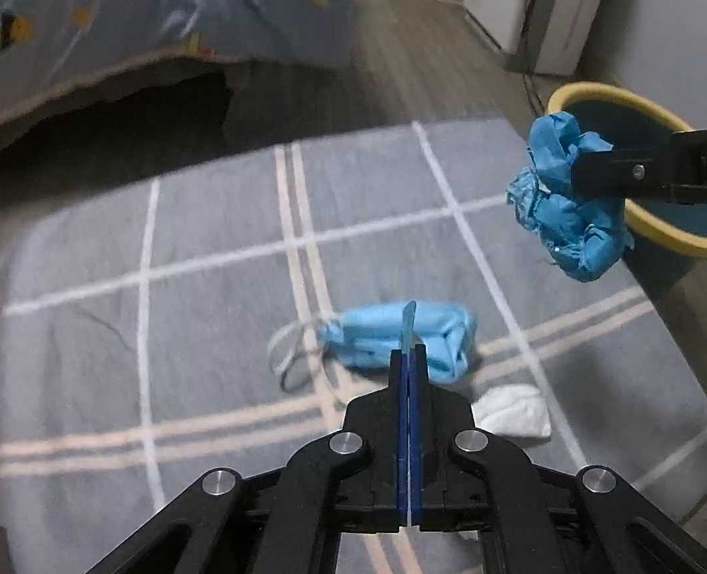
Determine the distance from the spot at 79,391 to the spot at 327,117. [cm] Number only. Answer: 67.7
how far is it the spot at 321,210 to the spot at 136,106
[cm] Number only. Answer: 77.9
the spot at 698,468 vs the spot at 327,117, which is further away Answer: spot at 327,117
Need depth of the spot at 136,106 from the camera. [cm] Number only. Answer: 79.8
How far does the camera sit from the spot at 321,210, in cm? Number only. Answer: 31.5
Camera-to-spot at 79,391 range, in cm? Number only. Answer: 23.2
